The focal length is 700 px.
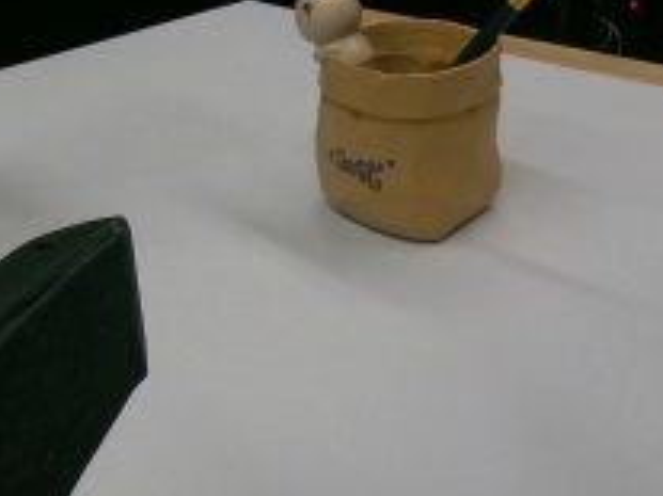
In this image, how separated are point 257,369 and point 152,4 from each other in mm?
1260

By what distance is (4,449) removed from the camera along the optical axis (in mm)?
67

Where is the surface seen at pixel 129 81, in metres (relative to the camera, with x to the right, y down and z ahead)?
(-0.140, -0.118, 0.504)

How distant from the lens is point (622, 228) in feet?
0.955

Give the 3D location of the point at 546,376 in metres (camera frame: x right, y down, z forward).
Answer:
(0.071, 0.042, 0.225)

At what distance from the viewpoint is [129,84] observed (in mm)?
500

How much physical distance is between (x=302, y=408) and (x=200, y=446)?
0.033 m

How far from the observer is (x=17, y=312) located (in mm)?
69

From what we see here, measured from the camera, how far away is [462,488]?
19.4 cm

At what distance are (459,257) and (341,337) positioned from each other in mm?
66

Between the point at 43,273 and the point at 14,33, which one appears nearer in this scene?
the point at 43,273

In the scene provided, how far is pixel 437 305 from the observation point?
263 millimetres

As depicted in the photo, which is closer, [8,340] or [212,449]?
[8,340]

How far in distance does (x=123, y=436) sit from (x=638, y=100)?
0.343m

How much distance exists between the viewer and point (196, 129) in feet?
1.395

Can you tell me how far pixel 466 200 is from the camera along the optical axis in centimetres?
29.3

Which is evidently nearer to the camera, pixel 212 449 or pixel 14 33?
pixel 212 449
